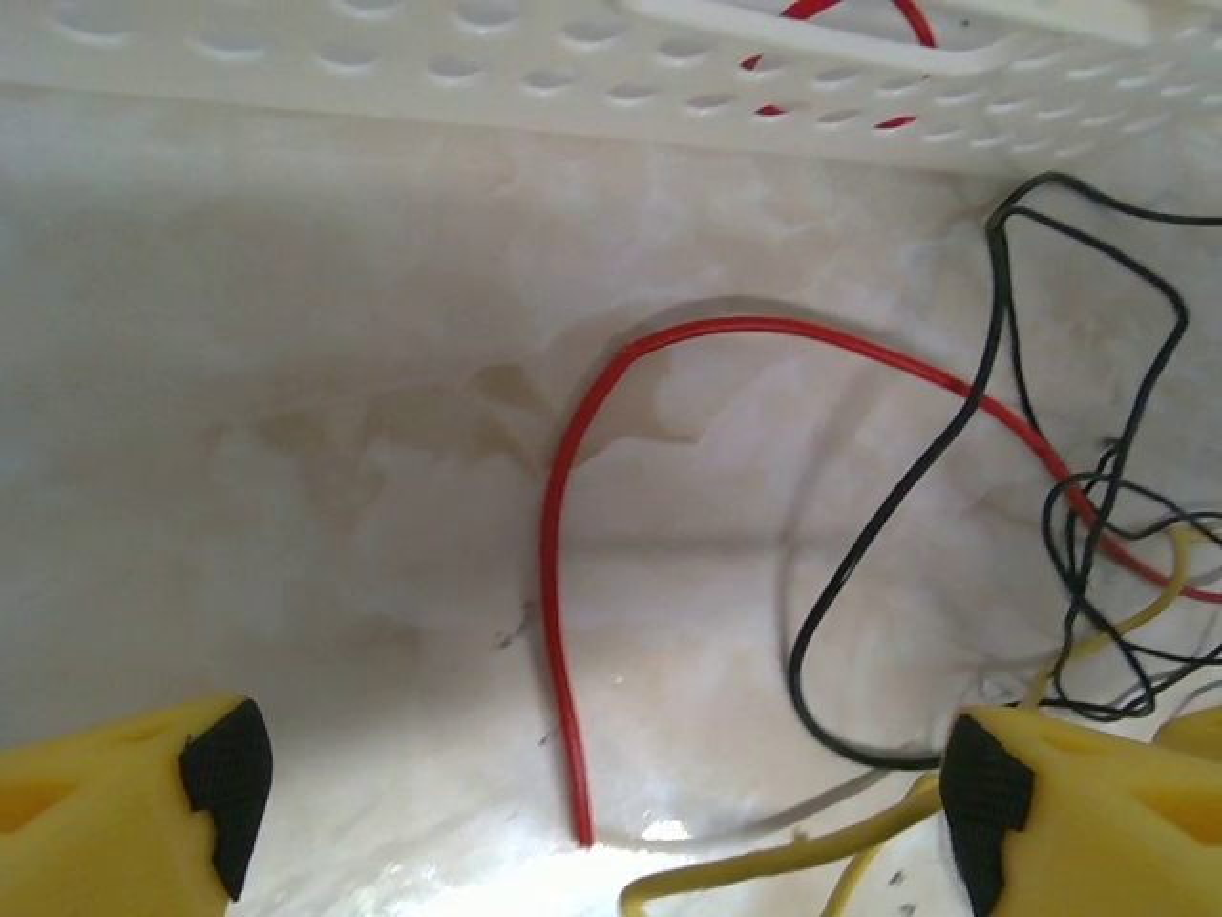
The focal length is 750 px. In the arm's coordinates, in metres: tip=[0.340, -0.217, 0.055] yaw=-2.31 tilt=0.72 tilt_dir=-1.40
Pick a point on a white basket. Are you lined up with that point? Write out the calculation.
White basket: pixel (1024, 96)
Going straight down, the gripper lands at: (493, 683)
Error right in the image ≈ 0.082 m
Error up in the image ≈ 0.105 m
Image right, in the arm's axes = (cos(yaw), sin(yaw)) = (cos(-2.31), sin(-2.31)) = (-0.674, -0.739)
Image up, in the arm's axes = (-sin(yaw), cos(yaw)) = (0.739, -0.674)
Move = error right × image right + error up × image up = 0.082 × (-0.674, -0.739) + 0.105 × (0.739, -0.674) = (0.022, -0.131) m
Goal = tip + move = (0.340, -0.217) + (0.022, -0.131) = (0.362, -0.348) m
Length of the move = √(0.022² + (-0.131)²) = 0.133 m
Lined up (within 0.02 m)? 0.133 ≥ 0.02, so no
